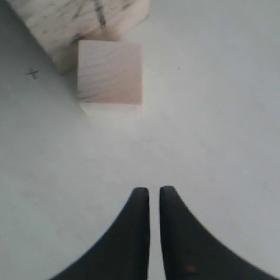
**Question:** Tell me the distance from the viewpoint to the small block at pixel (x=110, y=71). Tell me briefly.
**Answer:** Somewhere near 6.7 inches.

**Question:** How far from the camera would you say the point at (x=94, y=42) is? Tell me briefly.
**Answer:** Somewhere near 6.8 inches.

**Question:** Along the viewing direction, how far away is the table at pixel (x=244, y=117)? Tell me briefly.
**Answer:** About 8.3 inches from the camera.

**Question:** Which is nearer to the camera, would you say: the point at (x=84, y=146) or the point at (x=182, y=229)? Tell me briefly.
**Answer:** Closer: the point at (x=182, y=229)

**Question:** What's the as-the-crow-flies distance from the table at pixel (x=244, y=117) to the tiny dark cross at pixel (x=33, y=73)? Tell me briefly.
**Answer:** Around 6.2 inches, point to point.

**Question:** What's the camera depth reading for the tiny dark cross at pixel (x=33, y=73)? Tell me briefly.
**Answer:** Looks like 8.2 inches.

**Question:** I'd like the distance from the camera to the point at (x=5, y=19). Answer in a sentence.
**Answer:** I'd say 8.3 inches.

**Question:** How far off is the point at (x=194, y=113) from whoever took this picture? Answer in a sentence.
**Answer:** The camera is 8.3 inches from the point at (x=194, y=113).

